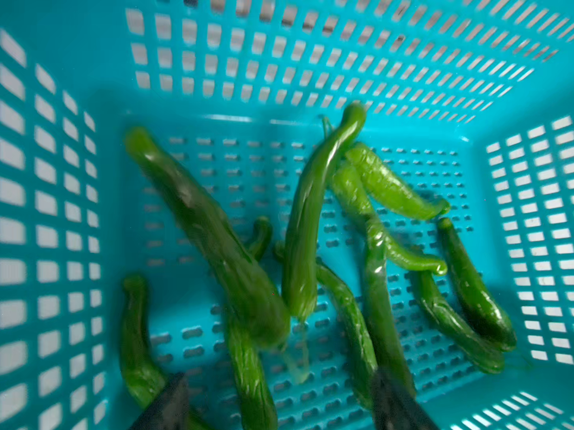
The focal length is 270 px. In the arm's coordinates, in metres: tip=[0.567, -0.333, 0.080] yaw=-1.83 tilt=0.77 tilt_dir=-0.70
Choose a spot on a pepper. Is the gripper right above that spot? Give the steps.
Pepper: pixel (299, 273)
Spot straight below the gripper: (247, 359)
Gap right in the picture ≈ 0.019 m
Gap up in the picture ≈ 0.037 m
Picture right, in the arm's axes = (cos(yaw), sin(yaw)) = (cos(-1.83), sin(-1.83)) = (-0.256, -0.967)
Picture up, in the arm's axes = (-sin(yaw), cos(yaw)) = (0.967, -0.256)
Move = gap right × picture right + gap up × picture up = 0.019 × (-0.256, -0.967) + 0.037 × (0.967, -0.256) = (0.031, -0.028) m
Target = tip + move = (0.567, -0.333) + (0.031, -0.028) = (0.598, -0.361) m
Length of the move = √(0.031² + (-0.028)²) = 0.042 m
Lined up (within 0.02 m)? 0.042 ≥ 0.02, so no
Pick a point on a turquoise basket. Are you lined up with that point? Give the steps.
Turquoise basket: pixel (507, 94)
Spot straight below the gripper: (247, 359)
Gap right in the picture ≈ 0.184 m
Gap up in the picture ≈ 0.161 m
Picture right, in the arm's axes = (cos(yaw), sin(yaw)) = (cos(-1.83), sin(-1.83)) = (-0.256, -0.967)
Picture up, in the arm's axes = (-sin(yaw), cos(yaw)) = (0.967, -0.256)
Move = gap right × picture right + gap up × picture up = 0.184 × (-0.256, -0.967) + 0.161 × (0.967, -0.256) = (0.109, -0.219) m
Target = tip + move = (0.567, -0.333) + (0.109, -0.219) = (0.676, -0.552) m
Length of the move = √(0.109² + (-0.219)²) = 0.245 m
Lined up (within 0.02 m)? 0.245 ≥ 0.02, so no
